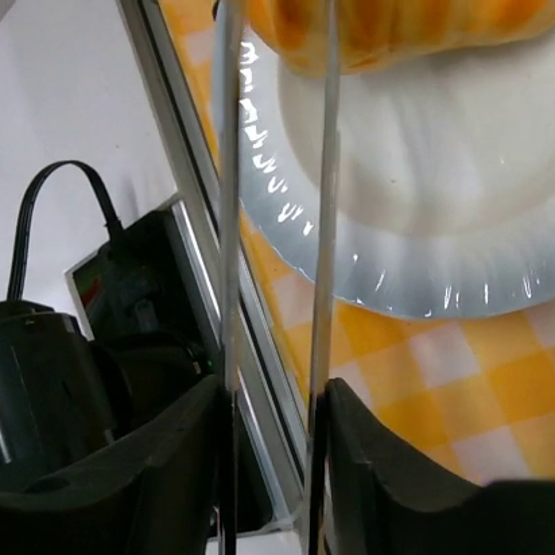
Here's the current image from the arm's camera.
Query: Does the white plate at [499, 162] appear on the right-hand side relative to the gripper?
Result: yes
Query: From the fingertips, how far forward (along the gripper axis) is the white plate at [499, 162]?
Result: 0.095 meters
